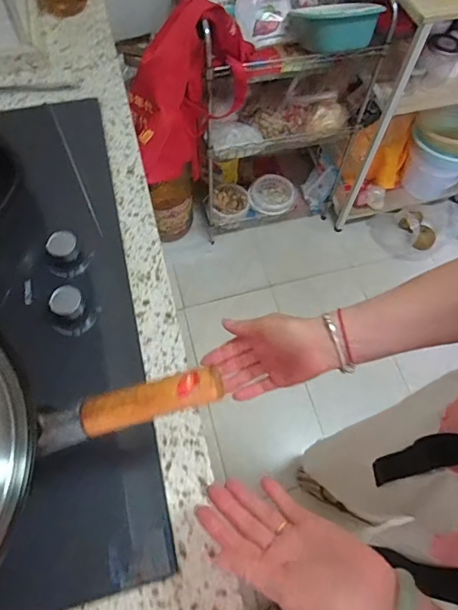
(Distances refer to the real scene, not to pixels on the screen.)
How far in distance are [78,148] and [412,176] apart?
1.148m

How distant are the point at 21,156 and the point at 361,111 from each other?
90.9 cm

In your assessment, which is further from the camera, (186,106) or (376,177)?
(376,177)

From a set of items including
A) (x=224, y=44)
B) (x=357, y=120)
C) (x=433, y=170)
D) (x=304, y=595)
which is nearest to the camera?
(x=304, y=595)

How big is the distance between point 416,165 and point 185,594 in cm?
145.6

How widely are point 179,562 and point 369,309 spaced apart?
34.2 centimetres

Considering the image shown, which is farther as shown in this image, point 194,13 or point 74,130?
point 74,130

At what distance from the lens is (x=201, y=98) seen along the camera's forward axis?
3.330 feet

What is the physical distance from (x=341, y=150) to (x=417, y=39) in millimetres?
461

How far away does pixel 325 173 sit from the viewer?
159.2 centimetres

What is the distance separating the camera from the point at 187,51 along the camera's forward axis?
2.997ft

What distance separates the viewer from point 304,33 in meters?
1.052

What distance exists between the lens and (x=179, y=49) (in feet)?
2.952

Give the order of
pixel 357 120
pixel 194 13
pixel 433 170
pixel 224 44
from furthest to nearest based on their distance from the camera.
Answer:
pixel 433 170, pixel 357 120, pixel 224 44, pixel 194 13

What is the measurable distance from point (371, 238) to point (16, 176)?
45.88 inches

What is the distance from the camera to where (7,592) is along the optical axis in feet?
1.605

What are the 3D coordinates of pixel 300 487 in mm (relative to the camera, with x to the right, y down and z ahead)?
(191, 475, 1272)

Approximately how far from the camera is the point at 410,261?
1622 millimetres

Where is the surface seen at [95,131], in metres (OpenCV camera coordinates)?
(-0.319, -0.420, 1.053)

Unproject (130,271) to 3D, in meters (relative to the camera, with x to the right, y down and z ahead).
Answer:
(-0.143, -0.052, 0.666)

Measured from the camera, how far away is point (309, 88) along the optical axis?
4.312 feet

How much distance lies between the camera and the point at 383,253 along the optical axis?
163.0cm

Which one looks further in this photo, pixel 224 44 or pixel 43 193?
pixel 43 193
